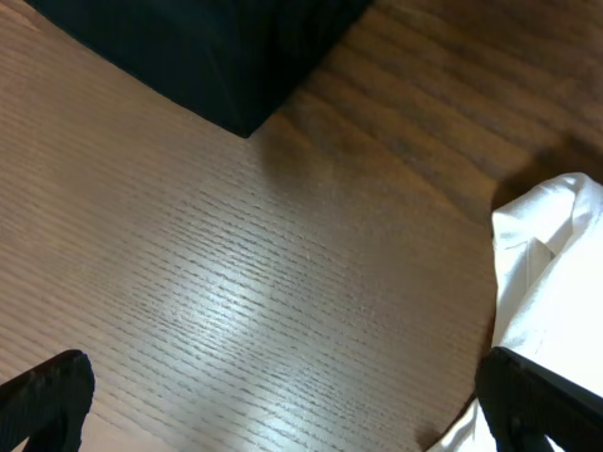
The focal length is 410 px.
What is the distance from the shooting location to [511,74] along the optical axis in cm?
17.4

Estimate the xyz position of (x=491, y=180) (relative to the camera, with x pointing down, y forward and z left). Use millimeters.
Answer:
(-20, 183, -84)

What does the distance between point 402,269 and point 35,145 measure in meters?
0.18

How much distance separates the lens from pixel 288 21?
0.544 ft

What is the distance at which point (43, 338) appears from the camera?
21.1cm

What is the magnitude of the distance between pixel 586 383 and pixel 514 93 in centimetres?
14.1

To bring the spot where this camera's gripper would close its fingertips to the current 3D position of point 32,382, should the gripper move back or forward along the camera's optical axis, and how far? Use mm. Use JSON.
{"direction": "back", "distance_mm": 24}

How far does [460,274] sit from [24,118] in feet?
0.72

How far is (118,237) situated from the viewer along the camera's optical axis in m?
0.20

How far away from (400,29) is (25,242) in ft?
0.67

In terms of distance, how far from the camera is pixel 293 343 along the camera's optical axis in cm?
20.4

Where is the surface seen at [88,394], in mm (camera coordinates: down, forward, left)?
(40, 93, 50)

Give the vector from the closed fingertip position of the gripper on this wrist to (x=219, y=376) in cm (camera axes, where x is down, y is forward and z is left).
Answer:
(4.4, 11.4, 3.8)

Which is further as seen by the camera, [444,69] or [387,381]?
[387,381]

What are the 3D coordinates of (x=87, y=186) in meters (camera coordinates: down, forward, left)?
(-0.019, 0.193, 0.104)

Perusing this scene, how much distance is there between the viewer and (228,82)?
0.17 m

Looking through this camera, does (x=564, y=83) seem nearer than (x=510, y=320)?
Yes

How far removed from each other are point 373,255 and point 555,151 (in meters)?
0.09

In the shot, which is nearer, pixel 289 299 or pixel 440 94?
pixel 440 94

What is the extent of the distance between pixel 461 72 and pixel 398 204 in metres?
0.06

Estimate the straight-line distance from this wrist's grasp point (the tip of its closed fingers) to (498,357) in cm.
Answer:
4.8

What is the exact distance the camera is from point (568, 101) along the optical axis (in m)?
0.17

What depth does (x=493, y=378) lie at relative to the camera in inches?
3.54

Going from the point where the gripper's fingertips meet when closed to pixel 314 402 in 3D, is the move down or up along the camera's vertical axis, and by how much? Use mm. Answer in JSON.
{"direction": "down", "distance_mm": 57}

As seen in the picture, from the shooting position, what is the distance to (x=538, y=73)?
6.82 inches
